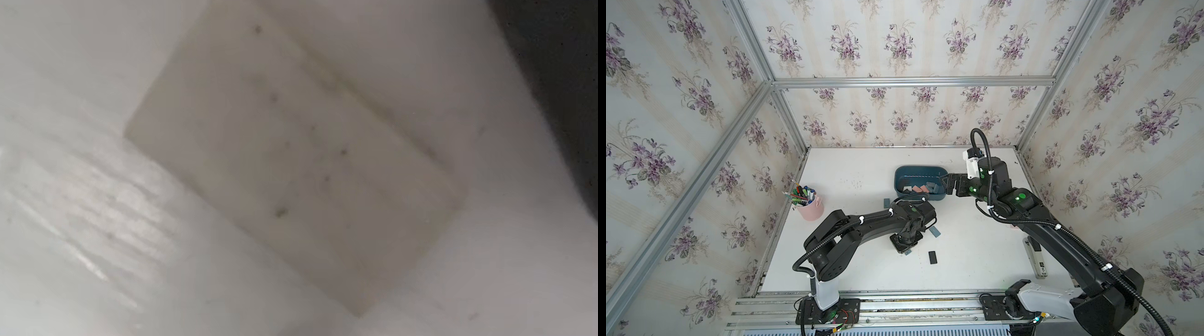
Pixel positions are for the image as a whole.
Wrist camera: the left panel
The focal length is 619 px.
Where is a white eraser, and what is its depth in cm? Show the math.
Pixel: (290, 130)
Endpoints: (183, 38), (439, 237)
Span in pixels = sqrt((439 - 183)^2 + (237 - 38)^2) = 324 px
True span: about 4.4 cm
Distance = focal length * true span / span in pixels = 619 * 4.4 / 324 = 8.4 cm
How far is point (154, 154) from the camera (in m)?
0.086
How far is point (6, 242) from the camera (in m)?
0.102
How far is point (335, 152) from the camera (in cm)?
8.6
